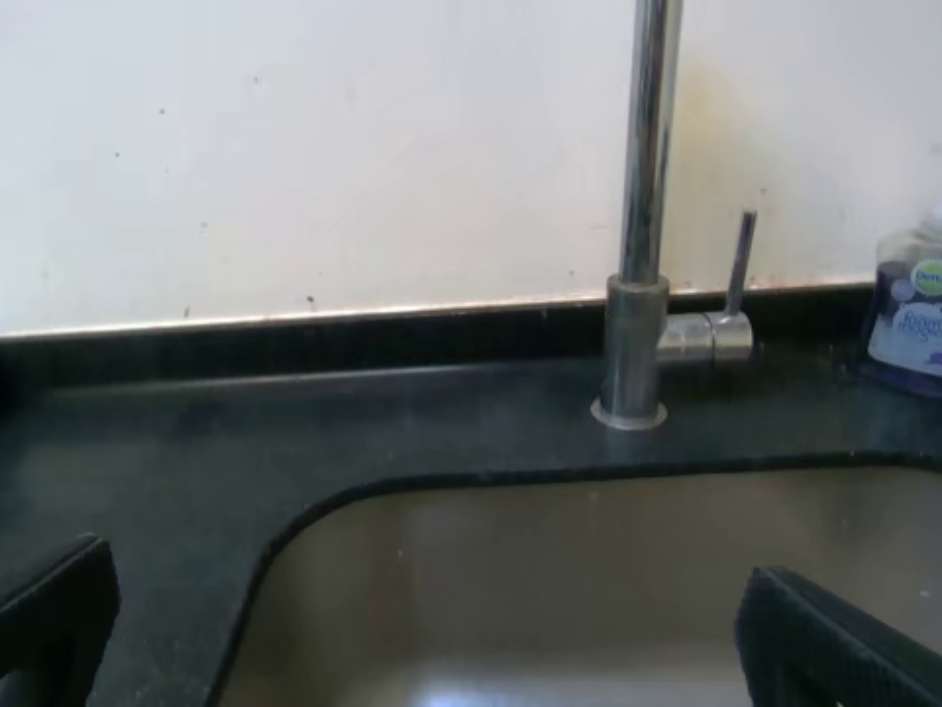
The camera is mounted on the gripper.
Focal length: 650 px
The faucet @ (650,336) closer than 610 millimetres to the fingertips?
yes
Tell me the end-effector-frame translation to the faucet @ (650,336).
right by 134 millimetres / down by 101 millimetres / forward by 292 millimetres
